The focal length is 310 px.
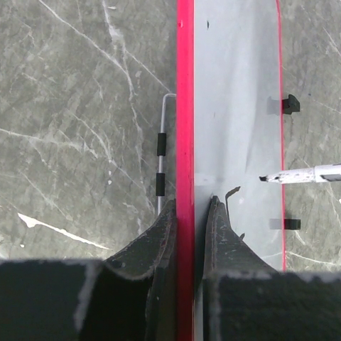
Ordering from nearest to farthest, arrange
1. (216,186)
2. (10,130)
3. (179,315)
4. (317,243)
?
(179,315)
(216,186)
(10,130)
(317,243)

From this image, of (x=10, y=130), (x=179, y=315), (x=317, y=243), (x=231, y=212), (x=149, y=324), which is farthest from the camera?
(x=317, y=243)

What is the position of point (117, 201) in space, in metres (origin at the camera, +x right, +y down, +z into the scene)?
(-0.058, 0.035, 0.358)

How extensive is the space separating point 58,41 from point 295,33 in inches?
11.94

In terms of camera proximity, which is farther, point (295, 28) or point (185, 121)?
point (295, 28)

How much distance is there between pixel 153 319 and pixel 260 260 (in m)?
0.030

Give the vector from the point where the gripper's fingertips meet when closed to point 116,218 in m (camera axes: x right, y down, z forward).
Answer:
(-0.072, 0.036, 0.208)

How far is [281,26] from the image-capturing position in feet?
1.318

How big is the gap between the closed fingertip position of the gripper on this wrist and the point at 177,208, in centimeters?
3.1

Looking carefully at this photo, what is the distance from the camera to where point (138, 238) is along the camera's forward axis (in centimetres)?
9.9

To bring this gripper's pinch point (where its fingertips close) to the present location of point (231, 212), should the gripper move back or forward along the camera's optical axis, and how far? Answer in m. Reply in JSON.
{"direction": "forward", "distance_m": 0.020}

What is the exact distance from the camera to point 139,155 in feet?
1.197

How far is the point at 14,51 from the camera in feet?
1.172

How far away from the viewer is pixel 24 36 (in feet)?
1.180

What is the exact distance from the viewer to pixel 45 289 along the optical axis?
0.036 meters

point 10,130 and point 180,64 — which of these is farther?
point 10,130

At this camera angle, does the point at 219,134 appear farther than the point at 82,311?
Yes

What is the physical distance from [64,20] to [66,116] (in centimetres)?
11.1

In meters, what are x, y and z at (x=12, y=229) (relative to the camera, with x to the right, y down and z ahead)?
(-0.164, 0.062, 0.343)

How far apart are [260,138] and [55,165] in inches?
8.94

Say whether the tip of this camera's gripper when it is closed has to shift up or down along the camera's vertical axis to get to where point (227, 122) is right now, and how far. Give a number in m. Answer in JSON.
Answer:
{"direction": "up", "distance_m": 0.045}

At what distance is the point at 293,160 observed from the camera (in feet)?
1.276

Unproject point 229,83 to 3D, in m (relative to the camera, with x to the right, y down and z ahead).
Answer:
(0.034, -0.049, 0.171)

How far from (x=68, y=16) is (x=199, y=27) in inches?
11.38

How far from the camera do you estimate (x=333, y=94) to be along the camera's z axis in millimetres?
404

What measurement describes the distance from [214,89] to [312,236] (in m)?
0.314

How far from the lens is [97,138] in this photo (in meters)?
0.360
